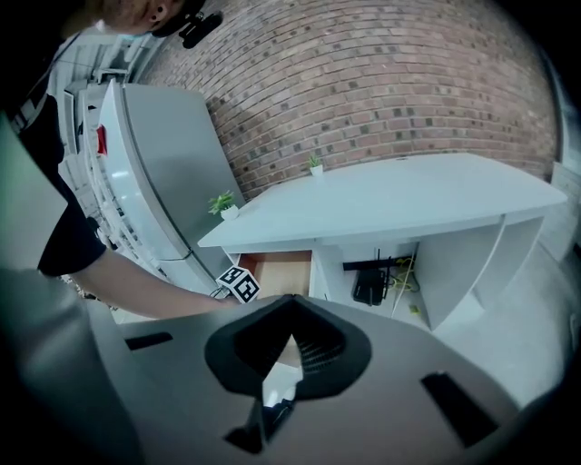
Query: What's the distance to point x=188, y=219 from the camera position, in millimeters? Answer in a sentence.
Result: The distance from the camera to point x=188, y=219 is 487 mm.
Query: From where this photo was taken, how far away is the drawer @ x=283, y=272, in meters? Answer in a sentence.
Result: Looking through the camera, the drawer @ x=283, y=272 is about 0.497 m away.
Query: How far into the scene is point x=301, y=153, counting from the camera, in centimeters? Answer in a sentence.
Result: The range from the camera to point x=301, y=153 is 67.6 cm.
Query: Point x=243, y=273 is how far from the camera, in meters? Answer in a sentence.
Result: Point x=243, y=273 lies at roughly 0.318 m from the camera.
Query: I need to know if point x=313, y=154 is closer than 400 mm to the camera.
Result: no
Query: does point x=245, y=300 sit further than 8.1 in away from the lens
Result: yes
